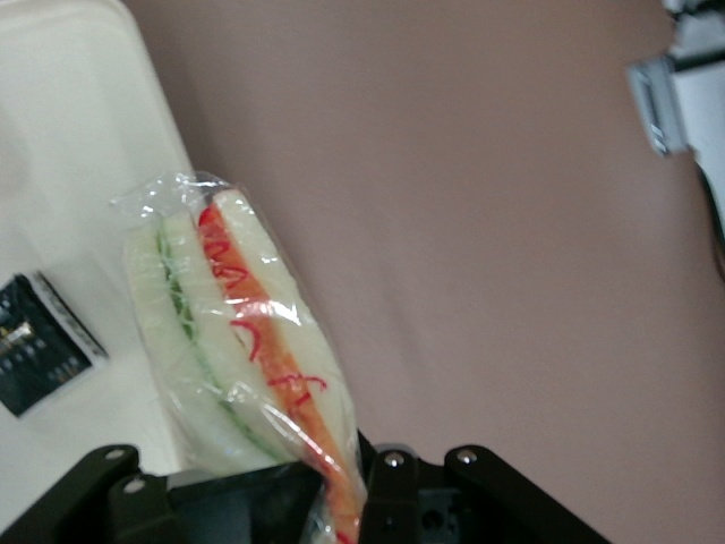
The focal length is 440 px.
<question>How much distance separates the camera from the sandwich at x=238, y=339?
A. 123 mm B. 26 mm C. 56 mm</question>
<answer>A.</answer>
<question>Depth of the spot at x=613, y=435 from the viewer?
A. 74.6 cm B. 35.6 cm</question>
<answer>B.</answer>
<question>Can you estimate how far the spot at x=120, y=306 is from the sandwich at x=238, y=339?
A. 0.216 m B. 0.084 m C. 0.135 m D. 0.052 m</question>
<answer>A.</answer>
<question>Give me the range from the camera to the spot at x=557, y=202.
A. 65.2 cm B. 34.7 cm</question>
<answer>B.</answer>
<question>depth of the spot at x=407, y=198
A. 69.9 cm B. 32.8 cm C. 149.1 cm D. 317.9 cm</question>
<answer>B.</answer>
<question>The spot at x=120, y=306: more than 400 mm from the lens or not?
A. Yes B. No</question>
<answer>B.</answer>
